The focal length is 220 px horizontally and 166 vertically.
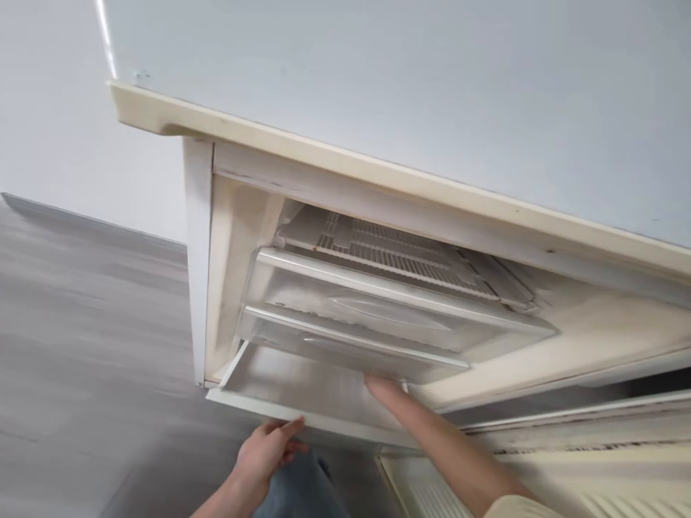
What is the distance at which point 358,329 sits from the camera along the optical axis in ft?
1.105

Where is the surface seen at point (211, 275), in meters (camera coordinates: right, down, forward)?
(-0.152, 0.025, 0.231)

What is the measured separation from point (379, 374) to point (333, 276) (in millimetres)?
368

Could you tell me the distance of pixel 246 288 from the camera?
302 mm

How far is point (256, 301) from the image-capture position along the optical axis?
0.327 meters

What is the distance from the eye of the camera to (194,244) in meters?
0.199

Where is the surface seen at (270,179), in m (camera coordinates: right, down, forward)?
(-0.054, -0.075, 0.153)

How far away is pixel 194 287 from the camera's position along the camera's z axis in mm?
246

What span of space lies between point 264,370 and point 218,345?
0.846 feet

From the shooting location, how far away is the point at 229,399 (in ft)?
1.111

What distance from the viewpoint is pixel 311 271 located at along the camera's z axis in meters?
0.255

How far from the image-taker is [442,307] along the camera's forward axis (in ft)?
0.949

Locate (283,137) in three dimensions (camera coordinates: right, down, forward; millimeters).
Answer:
(-25, -65, 88)

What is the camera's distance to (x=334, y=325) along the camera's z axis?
1.098 ft
